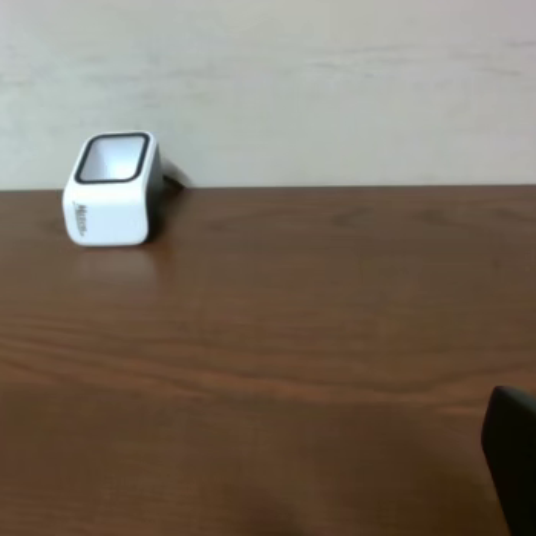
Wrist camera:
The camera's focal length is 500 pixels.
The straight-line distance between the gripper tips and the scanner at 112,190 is 40.8 cm.
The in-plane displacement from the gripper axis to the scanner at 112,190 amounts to 10.8 cm to the left and 6.8 cm down.
